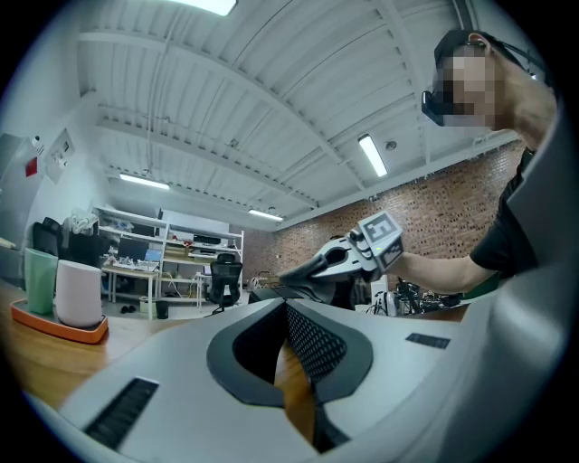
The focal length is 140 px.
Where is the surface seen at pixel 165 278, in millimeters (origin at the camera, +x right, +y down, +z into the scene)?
(-2574, 1003, 2181)

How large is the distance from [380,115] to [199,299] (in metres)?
4.70

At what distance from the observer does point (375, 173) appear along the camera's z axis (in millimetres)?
2804

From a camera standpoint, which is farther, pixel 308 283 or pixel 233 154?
pixel 233 154

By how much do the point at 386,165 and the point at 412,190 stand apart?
811mm

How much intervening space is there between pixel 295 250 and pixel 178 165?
155.26 inches

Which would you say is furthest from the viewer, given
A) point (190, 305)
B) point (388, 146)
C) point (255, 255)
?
point (255, 255)

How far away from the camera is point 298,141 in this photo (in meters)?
2.08

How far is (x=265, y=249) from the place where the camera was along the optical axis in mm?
5715

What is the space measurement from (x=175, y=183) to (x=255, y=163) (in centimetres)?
215.6

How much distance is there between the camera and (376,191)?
2895mm

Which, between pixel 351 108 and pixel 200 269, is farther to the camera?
pixel 200 269

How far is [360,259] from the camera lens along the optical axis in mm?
227

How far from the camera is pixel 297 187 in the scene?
3.45 meters

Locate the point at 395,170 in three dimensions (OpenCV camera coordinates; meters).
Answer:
(2.538, -1.418, 2.604)

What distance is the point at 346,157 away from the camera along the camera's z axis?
2.42 meters

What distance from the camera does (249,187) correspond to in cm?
331.4
